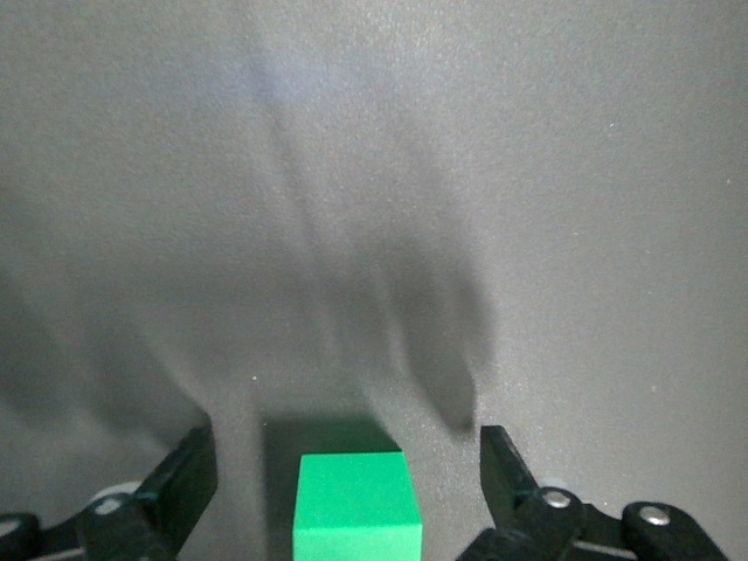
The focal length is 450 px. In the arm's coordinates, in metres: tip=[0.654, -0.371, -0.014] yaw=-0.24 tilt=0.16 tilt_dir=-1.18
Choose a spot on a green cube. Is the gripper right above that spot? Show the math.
Green cube: at (357, 507)
Spot straight below the gripper: (349, 456)
Offset right in the picture: about 0.001 m
Offset up in the picture: about 0.010 m (measured parallel to the ground, though from here the point appears below the landing spot)
Picture right, in the arm's axes = (cos(yaw), sin(yaw)) = (cos(-0.24), sin(-0.24)) = (0.971, -0.238)
Picture up, in the arm's axes = (-sin(yaw), cos(yaw)) = (0.238, 0.971)
Move = offset right * picture right + offset up * picture up = 0.001 * (0.971, -0.238) + 0.010 * (0.238, 0.971) = (0.003, 0.009) m
New position = tip + move = (0.654, -0.371) + (0.003, 0.009) = (0.657, -0.362) m
Distance to move = sqrt(0.003^2 + 0.009^2) = 0.009 m
Lined up (within 0.02 m)? 0.009 < 0.02, so yes
